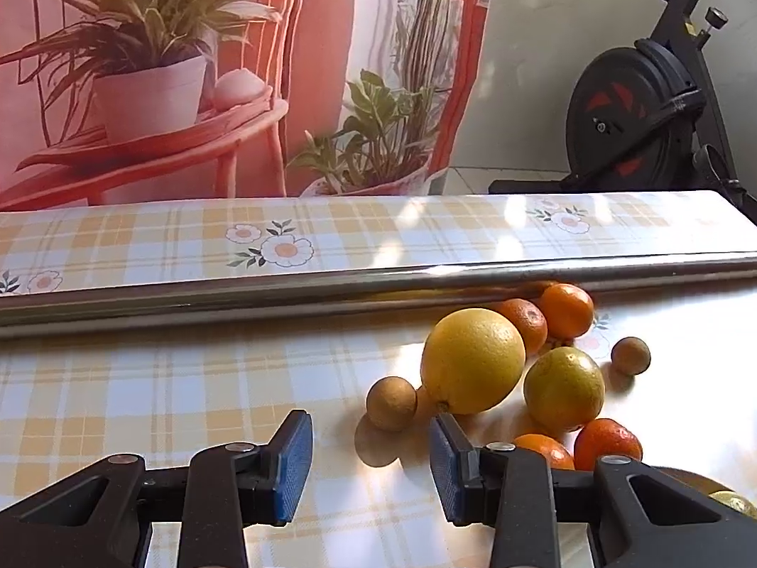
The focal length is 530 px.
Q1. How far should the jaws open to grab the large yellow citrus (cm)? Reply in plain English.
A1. Looks like 5.3 cm.

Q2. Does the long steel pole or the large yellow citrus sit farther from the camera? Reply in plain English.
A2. The long steel pole is the farther one.

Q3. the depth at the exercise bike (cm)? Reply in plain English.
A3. The camera is 96.2 cm from the exercise bike.

